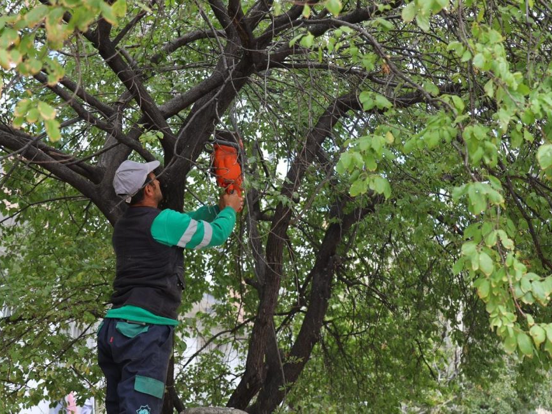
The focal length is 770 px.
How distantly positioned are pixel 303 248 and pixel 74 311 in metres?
4.39

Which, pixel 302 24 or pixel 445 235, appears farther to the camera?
pixel 445 235

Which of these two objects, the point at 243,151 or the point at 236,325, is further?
the point at 236,325

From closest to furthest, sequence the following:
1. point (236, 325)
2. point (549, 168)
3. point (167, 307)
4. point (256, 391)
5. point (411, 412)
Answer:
point (549, 168) < point (167, 307) < point (256, 391) < point (236, 325) < point (411, 412)

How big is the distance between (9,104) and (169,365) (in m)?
3.73

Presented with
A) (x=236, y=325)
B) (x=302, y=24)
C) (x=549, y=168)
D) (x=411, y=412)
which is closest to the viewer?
(x=549, y=168)

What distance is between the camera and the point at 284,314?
391 inches

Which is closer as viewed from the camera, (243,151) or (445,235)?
(243,151)

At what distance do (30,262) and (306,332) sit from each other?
3496 millimetres

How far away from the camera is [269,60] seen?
5482mm

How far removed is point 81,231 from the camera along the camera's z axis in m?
9.54

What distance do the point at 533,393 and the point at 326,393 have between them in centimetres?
442

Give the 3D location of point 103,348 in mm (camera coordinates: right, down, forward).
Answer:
(-1052, 860, 4733)

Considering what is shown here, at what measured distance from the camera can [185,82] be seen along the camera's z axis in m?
8.94

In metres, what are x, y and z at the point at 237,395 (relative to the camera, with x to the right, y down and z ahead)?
(-0.44, 2.14, 8.82)

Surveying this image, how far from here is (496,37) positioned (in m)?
3.47

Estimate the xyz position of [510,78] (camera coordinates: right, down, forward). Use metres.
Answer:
(1.00, -0.55, 3.27)

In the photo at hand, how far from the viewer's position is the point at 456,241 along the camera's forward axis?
26.6 ft

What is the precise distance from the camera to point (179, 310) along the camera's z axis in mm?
9338

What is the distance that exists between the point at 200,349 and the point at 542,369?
4682 mm

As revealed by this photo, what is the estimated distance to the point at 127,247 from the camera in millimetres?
4832

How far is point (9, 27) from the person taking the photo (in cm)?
284

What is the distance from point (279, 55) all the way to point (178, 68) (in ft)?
2.91
